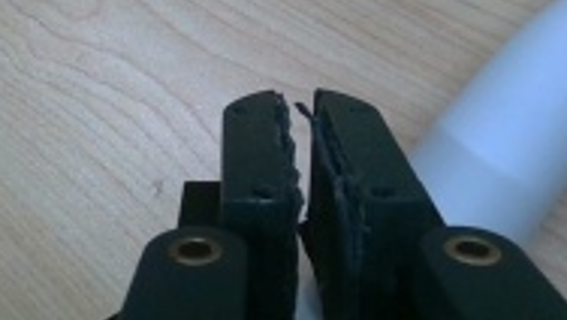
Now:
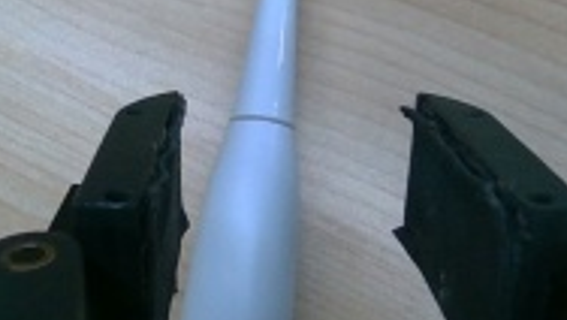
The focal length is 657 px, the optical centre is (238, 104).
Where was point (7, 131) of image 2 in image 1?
out of view
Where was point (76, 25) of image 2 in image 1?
out of view
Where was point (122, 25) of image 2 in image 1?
out of view
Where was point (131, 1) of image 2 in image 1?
out of view
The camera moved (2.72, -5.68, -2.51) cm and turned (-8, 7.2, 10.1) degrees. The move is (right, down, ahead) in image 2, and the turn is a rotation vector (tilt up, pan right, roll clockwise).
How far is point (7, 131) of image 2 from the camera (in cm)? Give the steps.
Match in image 1: out of view, so can't triangulate
Estimated depth ~ 17.5 cm
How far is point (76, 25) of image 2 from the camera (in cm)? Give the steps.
Match in image 1: out of view, so can't triangulate
Estimated depth ~ 18.3 cm
